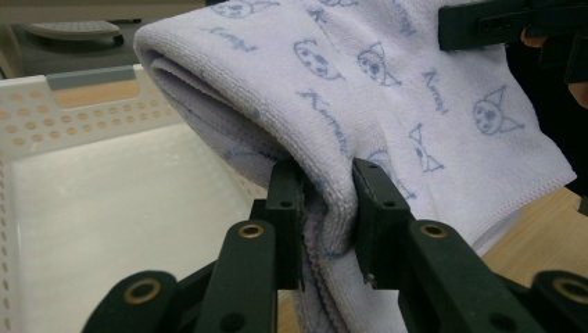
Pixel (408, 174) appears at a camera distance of 0.129 m.
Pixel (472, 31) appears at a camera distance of 0.169 m.
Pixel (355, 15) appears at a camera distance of 0.167 m.
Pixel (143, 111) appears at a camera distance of 0.360 m.
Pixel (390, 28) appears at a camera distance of 0.173 m.
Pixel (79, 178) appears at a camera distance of 0.310 m.
